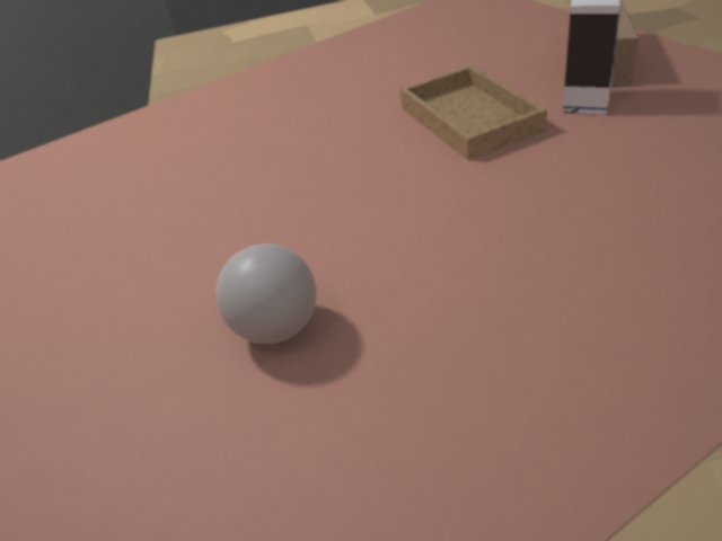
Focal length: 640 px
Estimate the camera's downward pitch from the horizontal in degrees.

40

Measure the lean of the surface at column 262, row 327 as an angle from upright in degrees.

2

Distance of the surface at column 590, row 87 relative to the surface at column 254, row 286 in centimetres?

23.1

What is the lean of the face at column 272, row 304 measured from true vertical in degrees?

27

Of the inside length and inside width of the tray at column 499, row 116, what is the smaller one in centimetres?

4.4

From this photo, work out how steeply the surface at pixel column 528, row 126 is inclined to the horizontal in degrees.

90

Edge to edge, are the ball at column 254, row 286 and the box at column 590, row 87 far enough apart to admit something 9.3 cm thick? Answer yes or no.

yes

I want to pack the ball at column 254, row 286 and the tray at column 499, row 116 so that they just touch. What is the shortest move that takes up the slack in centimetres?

12.8

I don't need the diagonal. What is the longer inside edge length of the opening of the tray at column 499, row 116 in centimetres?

7.1

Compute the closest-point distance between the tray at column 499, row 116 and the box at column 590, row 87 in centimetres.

1.9

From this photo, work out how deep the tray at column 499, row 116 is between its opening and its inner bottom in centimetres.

1.0

